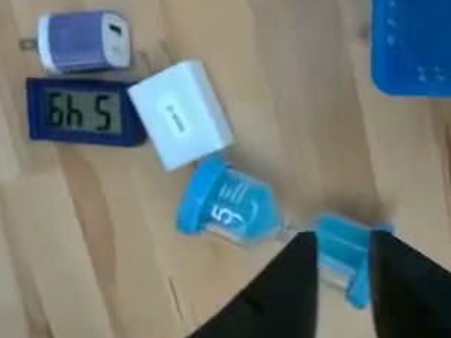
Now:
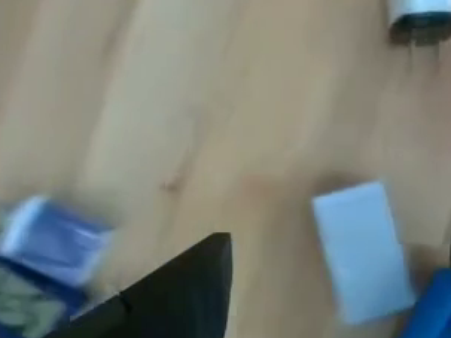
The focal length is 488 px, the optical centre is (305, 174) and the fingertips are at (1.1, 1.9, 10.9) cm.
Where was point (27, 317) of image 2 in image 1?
[103, 117]
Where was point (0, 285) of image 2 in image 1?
[72, 103]
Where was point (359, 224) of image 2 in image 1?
out of view
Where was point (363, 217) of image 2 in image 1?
out of view
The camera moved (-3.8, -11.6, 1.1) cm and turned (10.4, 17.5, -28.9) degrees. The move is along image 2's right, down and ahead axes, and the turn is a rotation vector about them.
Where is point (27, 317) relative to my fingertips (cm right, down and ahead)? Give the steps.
Same point in image 1: (103, 117)
Lens distortion: small
Corrected for the turn = (103, 117) rotated by (-10.4, -17.5, 28.9) degrees = (-45, 55)
Shift in y = 55 - 317 = -262 px
Pixels from centre = 55 - 174 = -119 px
Depth = (focal length * move down - pixels from centre * move ahead) / shift = (488 * (-11.6) - (-119) * 1.1) / (-262) = (-5660.8 - (-130.9)) / (-262) = -5529.9 / (-262) = 21.1 cm
Right of the camera = (x - centre x) * depth / focal length = (27 - 305) * 21.1 / 488 = -12.0 cm
Down from the camera = (y - centre y) * depth / focal length = (317 - 174) * 21.1 / 488 = 6.2 cm
From the fingertips = (right, down, depth) - fingertips = (-12.0, 6.2, 21.1) - (1.1, 1.9, 10.9) = (-13.1, 4.3, 10.2) cm
Between the fingers? no
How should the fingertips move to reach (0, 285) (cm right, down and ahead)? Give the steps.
Same point in image 1: (72, 103)
Lens distortion: small
Corrected for the turn = (72, 103) rotated by (-10.4, -17.5, 28.9) degrees = (-72, 22)
Shift in y = 22 - 285 = -263 px
Pixels from centre = 22 - 174 = -152 px
Depth = (focal length * move down - pixels from centre * move ahead) / shift = (488 * (-11.6) - (-152) * 1.1) / (-263) = (-5660.8 - (-167.2)) / (-263) = -5493.6 / (-263) = 20.9 cm
Right of the camera = (x - centre x) * depth / focal length = (0 - 305) * 20.9 / 488 = -13.1 cm
Down from the camera = (y - centre y) * depth / focal length = (285 - 174) * 20.9 / 488 = 4.8 cm
From the fingertips = (right, down, depth) - fingertips = (-13.1, 4.8, 20.9) - (1.1, 1.9, 10.9) = (-14.2, 2.9, 10.0) cm
Between the fingers? no
